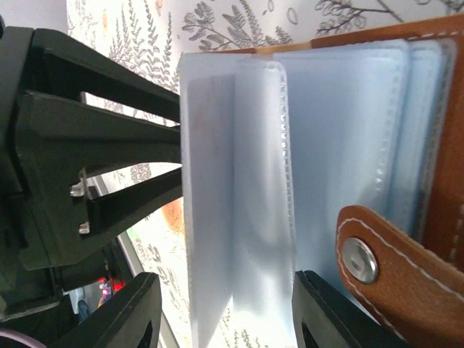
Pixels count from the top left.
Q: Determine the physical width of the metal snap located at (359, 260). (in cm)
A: 1.0 cm
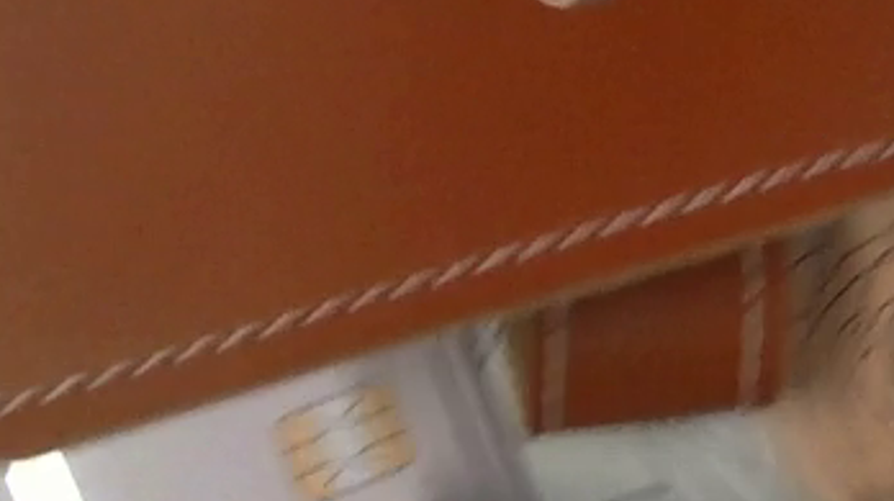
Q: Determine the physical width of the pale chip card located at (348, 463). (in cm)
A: 1.2 cm
